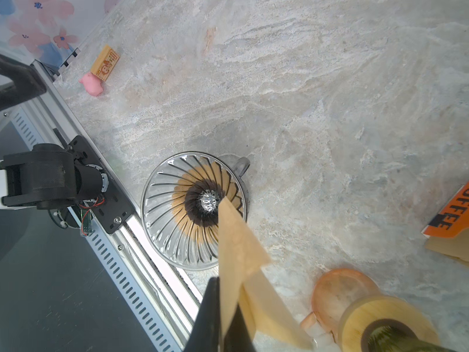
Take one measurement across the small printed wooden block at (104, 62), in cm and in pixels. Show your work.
True span ≈ 5.9 cm
Opposite edges: (96, 76), (113, 50)
Span in the image = √((113 - 96)² + (76 - 50)²) = 31 px
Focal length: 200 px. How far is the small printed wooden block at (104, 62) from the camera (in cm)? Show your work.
Distance = focal length × true span / span in the image = 200 × 5.9 / 31 = 38.1 cm
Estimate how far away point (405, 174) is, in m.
0.315
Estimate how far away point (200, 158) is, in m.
0.201
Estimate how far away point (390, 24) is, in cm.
33.1
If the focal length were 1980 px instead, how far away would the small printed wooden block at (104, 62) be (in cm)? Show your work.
Distance = focal length × true span / span in the image = 1980 × 5.9 / 31 = 376.8 cm
